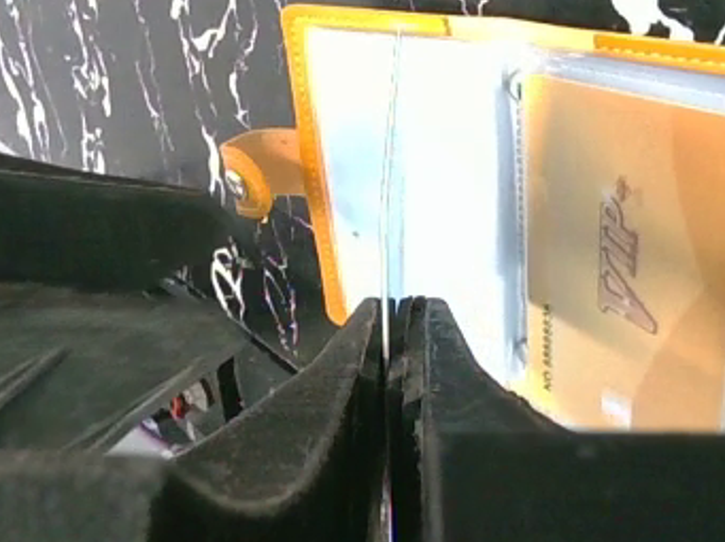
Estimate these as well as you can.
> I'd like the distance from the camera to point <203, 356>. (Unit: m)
about 0.178 meters
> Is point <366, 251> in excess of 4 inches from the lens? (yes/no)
yes
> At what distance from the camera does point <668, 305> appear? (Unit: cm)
about 16.6 centimeters
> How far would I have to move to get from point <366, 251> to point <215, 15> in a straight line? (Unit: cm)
about 11.1 centimeters
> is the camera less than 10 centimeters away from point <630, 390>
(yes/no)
no
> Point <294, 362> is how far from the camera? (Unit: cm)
about 34.9 centimeters
